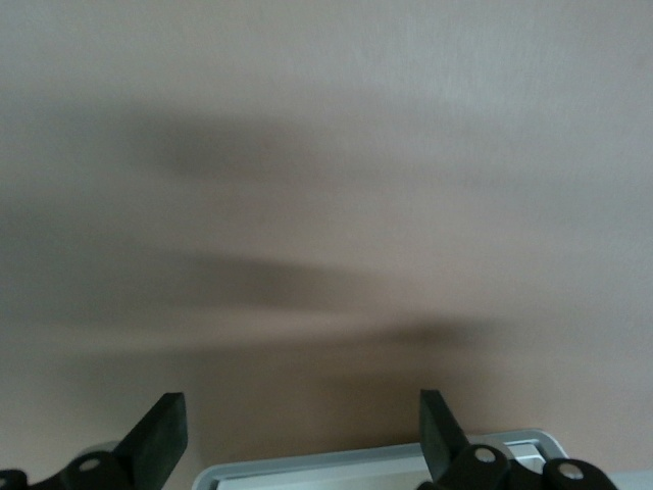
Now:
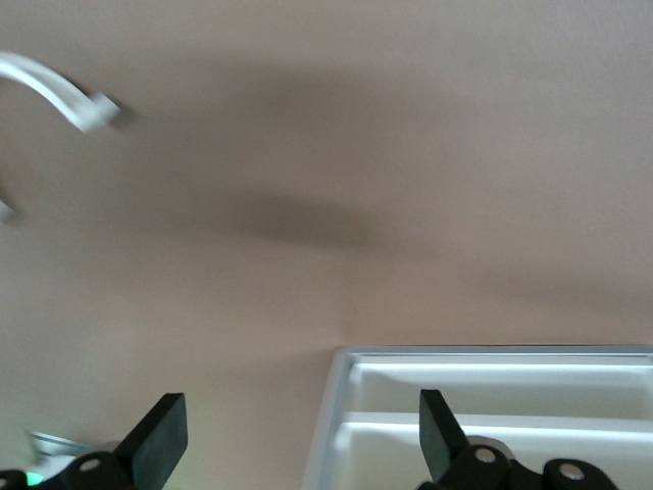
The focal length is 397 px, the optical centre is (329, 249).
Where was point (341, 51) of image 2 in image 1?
[151, 129]
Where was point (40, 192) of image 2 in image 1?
out of view
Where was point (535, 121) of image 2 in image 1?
[378, 207]
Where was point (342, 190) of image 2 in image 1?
[172, 286]
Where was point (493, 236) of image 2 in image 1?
[352, 330]
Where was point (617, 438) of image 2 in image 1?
out of view
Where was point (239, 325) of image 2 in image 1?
[58, 455]
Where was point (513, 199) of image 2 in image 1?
[368, 289]
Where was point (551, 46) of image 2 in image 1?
[383, 131]
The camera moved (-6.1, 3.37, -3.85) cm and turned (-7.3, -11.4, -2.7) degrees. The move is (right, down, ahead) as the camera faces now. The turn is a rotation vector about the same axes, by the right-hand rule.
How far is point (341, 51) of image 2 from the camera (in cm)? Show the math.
Same point in image 1: (151, 129)
Lens distortion: small
Corrected for the turn = (151, 129) rotated by (7.3, 11.4, 2.7) degrees = (240, 75)
Disparity in x = 240 − 341 = -101 px
Pixels from centre = 240 − 329 = -89 px
Depth = (focal length × move right − pixels from centre × move ahead) ÷ disparity = (397 × (-6.1) − (-89) × (-3.85)) ÷ (-101) = (-2421.7 − 342.65) ÷ (-101) = -2764.35 ÷ (-101) = 27.4 cm
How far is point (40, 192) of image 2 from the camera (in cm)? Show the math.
Same point in image 1: out of view, so can't triangulate
Estimated depth ≈ 36.5 cm
